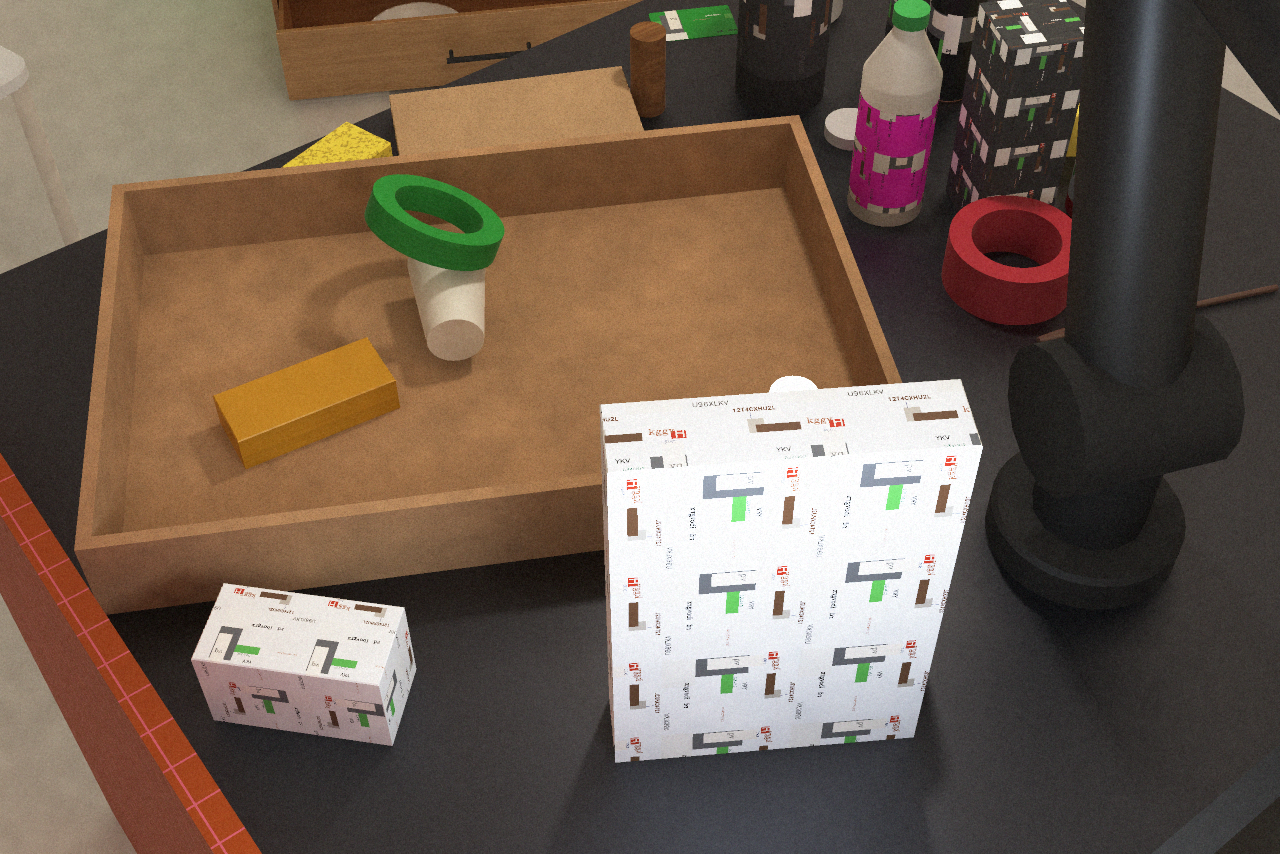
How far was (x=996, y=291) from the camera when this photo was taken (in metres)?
1.29

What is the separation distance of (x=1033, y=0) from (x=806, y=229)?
0.874 ft

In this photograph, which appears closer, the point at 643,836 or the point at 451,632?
the point at 643,836

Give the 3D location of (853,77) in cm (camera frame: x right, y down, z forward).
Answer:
(21.4, -35.0, 155.8)

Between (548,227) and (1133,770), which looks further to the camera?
(548,227)

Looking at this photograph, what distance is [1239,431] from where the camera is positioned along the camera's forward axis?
1.03 meters

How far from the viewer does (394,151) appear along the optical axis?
58.25 inches

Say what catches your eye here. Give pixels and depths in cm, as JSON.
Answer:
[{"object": "box", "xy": [306, 663], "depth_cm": 99.9}, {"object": "cup", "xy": [450, 308], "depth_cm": 124.5}]

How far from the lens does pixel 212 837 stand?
82.3 cm

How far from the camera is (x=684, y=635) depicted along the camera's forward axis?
3.059 ft

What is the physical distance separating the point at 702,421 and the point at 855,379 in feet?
1.46

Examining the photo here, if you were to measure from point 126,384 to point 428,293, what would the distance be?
250 mm

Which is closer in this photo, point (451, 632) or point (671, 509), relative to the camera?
point (671, 509)

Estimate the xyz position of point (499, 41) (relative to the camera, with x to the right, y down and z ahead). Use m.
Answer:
(-0.263, -0.722, 2.917)

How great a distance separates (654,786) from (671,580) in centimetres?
19.8

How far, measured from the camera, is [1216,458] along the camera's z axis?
3.433 ft

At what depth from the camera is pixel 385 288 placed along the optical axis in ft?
4.41

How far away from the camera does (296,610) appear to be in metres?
1.03
